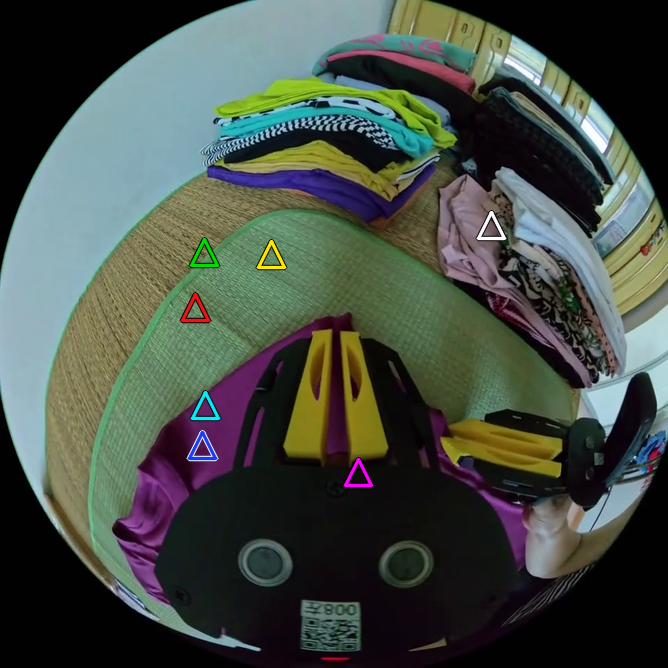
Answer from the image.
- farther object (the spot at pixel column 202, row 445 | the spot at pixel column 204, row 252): the spot at pixel column 204, row 252
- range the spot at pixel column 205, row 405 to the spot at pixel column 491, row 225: 17.6 inches
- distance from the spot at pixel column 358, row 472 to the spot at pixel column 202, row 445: 6.9 inches
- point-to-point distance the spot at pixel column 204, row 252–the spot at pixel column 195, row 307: 3.2 inches
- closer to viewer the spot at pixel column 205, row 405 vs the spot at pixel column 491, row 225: the spot at pixel column 205, row 405
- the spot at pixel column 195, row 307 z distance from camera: 7.3 inches
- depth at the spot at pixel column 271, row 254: 8.3 inches
